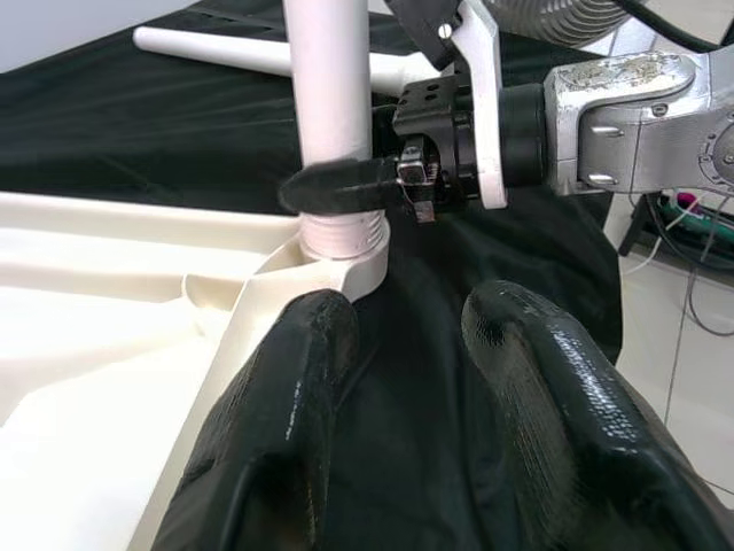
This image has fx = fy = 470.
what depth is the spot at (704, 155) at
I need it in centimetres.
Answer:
17.3 cm.
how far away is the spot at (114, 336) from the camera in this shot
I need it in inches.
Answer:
About 9.3 in from the camera.
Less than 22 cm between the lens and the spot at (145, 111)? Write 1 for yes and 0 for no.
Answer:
0
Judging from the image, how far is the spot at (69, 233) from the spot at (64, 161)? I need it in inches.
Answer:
Around 4.4 in.
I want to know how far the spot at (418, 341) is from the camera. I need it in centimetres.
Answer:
Its depth is about 25.6 cm.
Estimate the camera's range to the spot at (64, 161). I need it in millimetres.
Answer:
Looks like 368 mm.
